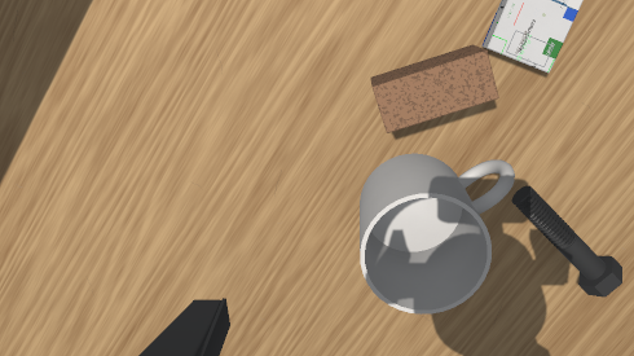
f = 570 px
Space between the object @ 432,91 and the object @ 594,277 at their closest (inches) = 3.3
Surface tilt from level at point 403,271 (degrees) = 90
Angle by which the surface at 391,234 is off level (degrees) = 0
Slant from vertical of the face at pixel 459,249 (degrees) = 0
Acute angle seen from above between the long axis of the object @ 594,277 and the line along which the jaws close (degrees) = 46
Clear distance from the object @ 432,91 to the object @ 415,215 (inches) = 1.3
